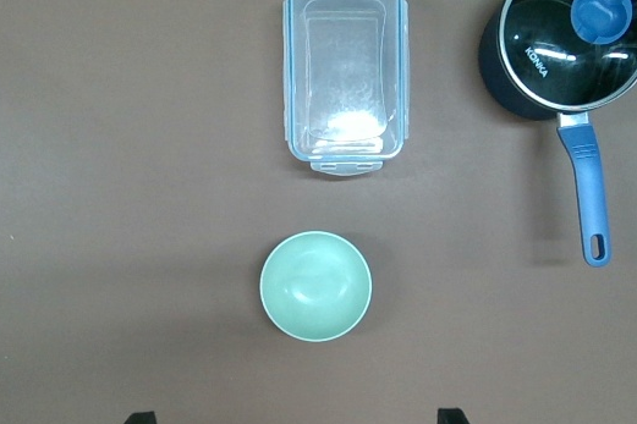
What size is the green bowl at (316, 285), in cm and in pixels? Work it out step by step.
Physical size ≈ 14.1 cm
Edge pixels: (259, 286), (372, 286)
Size in pixels = 372 - 259 = 113 px
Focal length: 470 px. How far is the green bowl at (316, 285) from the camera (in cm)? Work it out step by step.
Distance from the camera = focal length × physical size / size in pixels = 470 × 14.1 / 113 = 58.6 cm
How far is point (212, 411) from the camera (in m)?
0.634
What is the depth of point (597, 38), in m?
0.467
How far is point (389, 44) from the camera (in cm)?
54.5
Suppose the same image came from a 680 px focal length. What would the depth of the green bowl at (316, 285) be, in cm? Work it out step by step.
Distance from the camera = focal length × physical size / size in pixels = 680 × 14.1 / 113 = 84.8 cm
